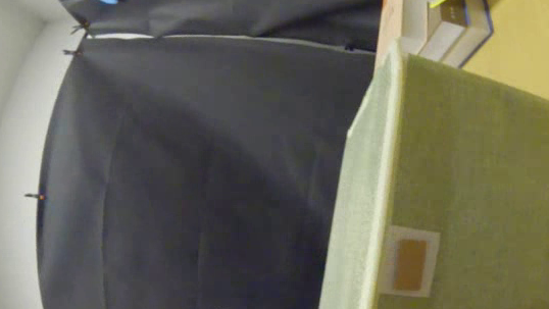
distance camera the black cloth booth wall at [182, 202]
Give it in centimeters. 107.1 cm.
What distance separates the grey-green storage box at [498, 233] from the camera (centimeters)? 13.4 cm.
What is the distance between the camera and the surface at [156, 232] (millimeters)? 1065 mm.
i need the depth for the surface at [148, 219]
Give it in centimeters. 107.5 cm.
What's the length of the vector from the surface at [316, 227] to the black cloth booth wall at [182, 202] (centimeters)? 46.1 cm.
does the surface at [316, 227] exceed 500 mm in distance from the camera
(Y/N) Y.
